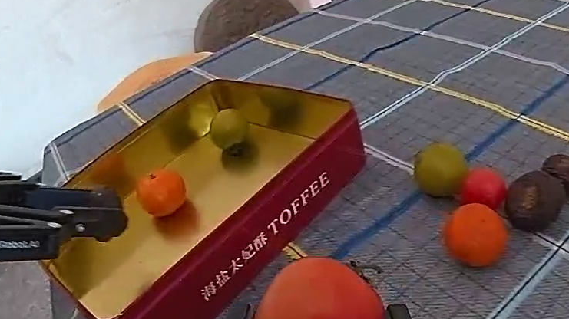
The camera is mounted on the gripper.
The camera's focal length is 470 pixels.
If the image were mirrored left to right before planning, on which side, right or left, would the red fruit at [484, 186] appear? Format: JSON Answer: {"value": "left"}
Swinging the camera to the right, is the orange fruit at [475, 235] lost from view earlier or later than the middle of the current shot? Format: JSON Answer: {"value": "later"}
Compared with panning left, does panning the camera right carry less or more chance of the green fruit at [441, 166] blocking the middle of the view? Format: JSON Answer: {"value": "more"}
